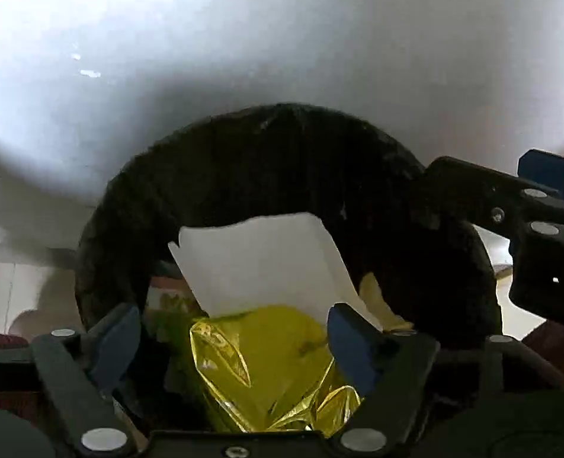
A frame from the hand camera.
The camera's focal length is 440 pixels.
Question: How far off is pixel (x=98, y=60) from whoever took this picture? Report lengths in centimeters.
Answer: Estimated at 26.5 centimeters.

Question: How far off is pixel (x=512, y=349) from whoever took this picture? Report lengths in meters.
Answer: About 0.090 meters.

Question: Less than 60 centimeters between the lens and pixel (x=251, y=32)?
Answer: yes

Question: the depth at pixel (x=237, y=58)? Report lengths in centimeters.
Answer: 27.7 centimeters, roughly.

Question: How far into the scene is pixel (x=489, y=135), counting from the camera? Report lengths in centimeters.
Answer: The depth is 36.8 centimeters.

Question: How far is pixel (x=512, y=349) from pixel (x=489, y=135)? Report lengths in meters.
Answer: About 0.328 meters apart.

